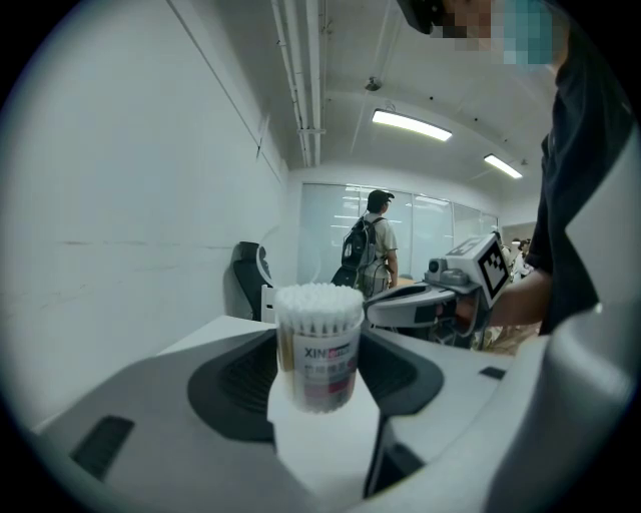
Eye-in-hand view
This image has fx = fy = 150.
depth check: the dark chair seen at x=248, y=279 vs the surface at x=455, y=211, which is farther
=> the surface at x=455, y=211
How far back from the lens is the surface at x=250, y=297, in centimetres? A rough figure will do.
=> approximately 106 cm
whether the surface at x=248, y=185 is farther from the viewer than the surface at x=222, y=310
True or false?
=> true
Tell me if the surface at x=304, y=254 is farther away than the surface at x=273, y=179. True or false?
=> true
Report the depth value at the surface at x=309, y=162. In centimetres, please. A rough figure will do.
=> approximately 245 cm
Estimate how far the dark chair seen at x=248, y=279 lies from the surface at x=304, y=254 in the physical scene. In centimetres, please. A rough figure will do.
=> approximately 153 cm
